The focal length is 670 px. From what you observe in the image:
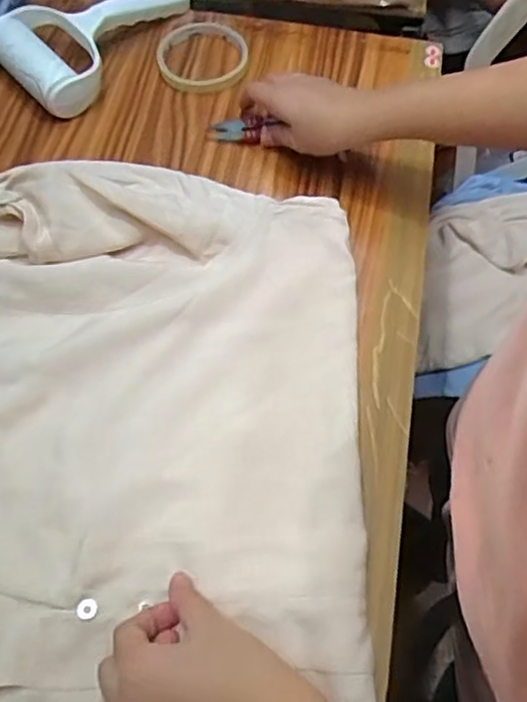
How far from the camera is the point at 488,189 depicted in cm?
106.0

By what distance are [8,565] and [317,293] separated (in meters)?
0.275

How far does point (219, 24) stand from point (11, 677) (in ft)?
1.876

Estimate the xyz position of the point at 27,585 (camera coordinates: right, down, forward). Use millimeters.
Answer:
(-143, 142, 437)

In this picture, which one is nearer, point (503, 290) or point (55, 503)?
point (55, 503)

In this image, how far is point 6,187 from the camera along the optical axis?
1.741 feet

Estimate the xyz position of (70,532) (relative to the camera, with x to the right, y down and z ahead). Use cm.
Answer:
(-12.2, 11.4, 45.0)

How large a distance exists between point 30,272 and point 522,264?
76.7 cm

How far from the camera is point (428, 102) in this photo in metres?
0.456

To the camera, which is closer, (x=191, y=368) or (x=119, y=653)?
(x=119, y=653)

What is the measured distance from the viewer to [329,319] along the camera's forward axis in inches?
19.79

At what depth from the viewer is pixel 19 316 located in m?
0.516

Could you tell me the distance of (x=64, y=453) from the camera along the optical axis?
1.536ft

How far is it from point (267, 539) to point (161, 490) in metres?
0.077

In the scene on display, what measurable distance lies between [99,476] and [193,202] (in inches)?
8.62

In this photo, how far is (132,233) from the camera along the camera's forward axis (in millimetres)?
532

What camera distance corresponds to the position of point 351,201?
555 mm

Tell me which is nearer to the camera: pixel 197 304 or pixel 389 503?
pixel 389 503

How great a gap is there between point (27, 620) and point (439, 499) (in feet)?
3.146

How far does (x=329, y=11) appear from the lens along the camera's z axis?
639 millimetres

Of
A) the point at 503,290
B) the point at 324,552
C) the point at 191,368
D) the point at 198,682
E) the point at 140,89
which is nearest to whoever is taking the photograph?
the point at 198,682

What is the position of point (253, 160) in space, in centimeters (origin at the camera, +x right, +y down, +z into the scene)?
(-0.9, -17.0, 58.4)

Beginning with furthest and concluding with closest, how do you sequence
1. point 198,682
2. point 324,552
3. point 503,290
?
1. point 503,290
2. point 324,552
3. point 198,682
